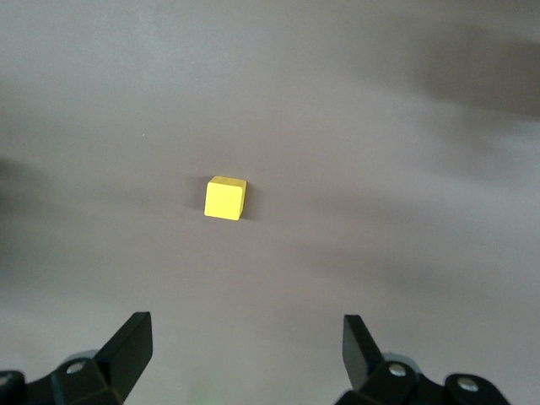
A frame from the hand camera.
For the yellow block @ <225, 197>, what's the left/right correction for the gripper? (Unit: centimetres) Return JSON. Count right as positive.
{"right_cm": -5.1}
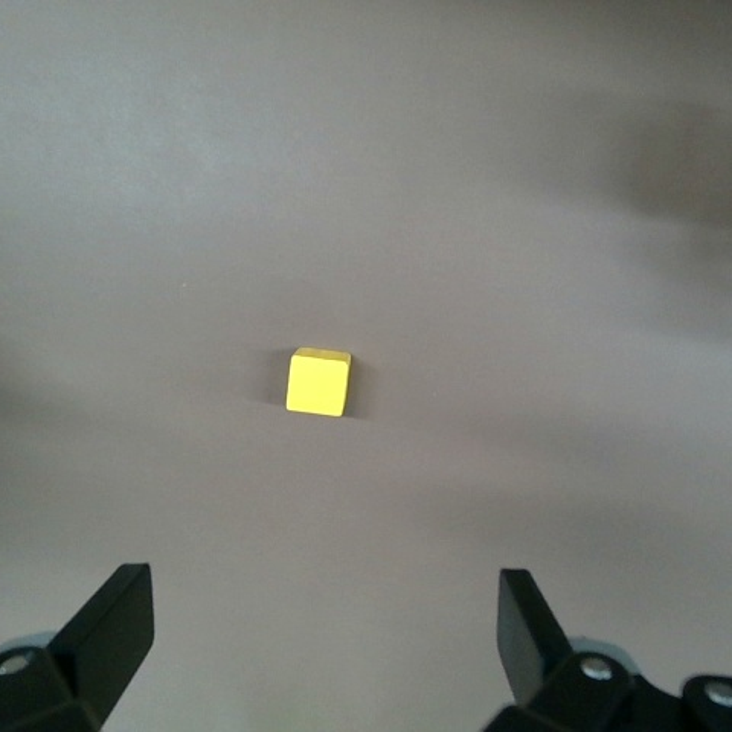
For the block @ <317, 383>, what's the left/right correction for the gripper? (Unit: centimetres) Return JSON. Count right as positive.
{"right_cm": -3.1}
